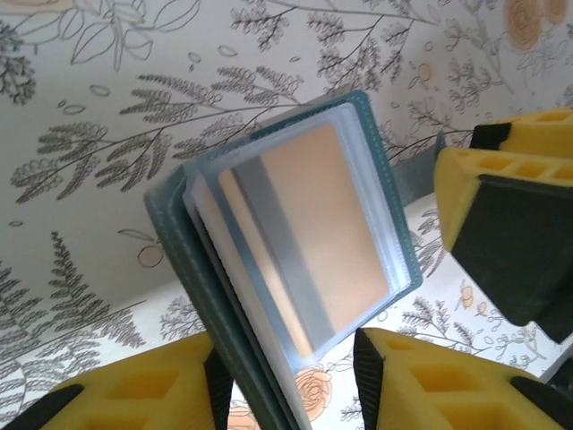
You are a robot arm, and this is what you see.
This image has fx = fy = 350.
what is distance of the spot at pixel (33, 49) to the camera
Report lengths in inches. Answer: 4.1 in.
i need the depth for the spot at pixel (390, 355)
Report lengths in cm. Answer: 7.2 cm.
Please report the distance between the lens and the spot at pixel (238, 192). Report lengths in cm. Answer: 14.1 cm.
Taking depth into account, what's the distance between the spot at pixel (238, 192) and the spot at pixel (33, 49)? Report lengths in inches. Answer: 3.1 in.
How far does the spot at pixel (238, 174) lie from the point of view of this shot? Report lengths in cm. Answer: 14.2 cm.
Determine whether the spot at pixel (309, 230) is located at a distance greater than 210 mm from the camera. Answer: No.
